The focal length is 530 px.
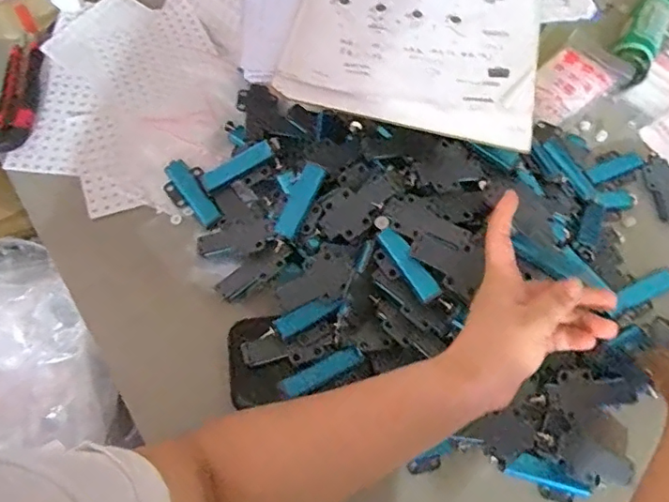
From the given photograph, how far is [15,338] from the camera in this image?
0.775 m

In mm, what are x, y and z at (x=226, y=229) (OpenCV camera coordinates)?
(-105, -21, 511)

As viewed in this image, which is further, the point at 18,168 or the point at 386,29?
the point at 18,168

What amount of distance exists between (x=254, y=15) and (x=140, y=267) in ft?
0.868

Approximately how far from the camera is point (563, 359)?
1.517ft

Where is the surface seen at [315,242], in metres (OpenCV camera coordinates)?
(-0.017, -0.008, 0.487)

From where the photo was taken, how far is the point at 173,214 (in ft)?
1.721

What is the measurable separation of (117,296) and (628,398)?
0.477 meters

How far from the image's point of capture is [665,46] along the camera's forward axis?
0.649 meters

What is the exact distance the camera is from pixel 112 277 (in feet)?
1.685

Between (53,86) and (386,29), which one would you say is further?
(53,86)

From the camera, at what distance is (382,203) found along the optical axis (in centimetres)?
47.8

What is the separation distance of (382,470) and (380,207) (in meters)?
0.219

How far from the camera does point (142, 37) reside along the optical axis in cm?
61.2

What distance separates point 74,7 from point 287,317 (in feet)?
1.515

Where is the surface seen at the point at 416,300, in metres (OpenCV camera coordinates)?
(0.070, 0.042, 0.452)

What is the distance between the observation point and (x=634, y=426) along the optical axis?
0.455m

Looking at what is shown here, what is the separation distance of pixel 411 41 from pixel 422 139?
0.091 meters

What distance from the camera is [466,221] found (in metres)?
0.479

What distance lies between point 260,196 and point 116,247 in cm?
14.8

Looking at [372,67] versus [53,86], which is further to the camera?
[53,86]
